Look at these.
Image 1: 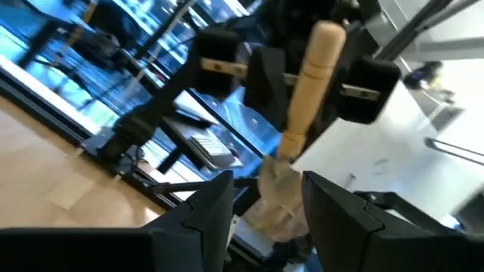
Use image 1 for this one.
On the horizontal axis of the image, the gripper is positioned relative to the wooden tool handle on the left.
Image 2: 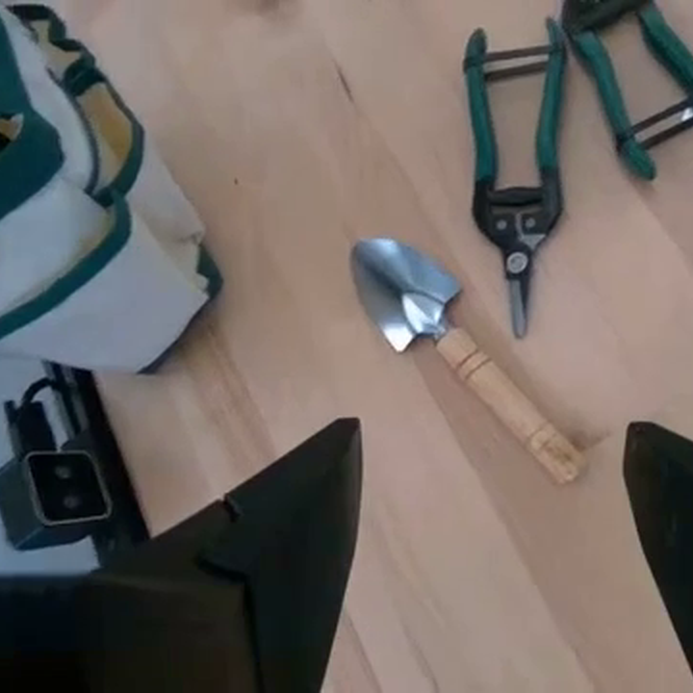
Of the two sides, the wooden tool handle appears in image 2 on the right.
